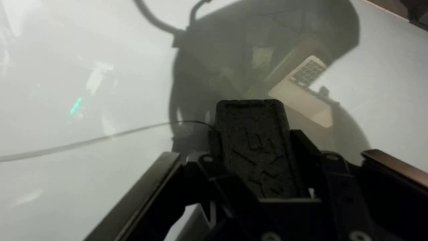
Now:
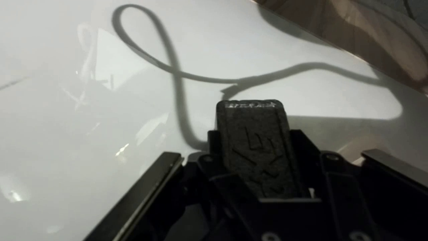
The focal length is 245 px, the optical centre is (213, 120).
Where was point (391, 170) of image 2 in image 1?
on the gripper
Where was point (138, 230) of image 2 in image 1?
on the gripper
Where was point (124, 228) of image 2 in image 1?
on the gripper
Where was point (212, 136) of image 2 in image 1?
on the gripper
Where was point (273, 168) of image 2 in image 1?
moved
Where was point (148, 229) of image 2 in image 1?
on the gripper
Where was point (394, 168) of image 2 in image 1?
on the gripper
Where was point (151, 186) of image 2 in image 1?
on the gripper
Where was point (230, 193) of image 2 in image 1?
on the gripper
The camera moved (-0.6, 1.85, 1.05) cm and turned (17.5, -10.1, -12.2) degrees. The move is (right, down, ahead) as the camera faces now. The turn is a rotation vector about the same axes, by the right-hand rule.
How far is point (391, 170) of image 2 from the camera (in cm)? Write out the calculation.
Same point in image 1: it moves with the camera, so can't triangulate
Estimated depth ≈ 11.2 cm
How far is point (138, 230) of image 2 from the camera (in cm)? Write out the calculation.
Same point in image 1: it moves with the camera, so can't triangulate
Estimated depth ≈ 8.1 cm
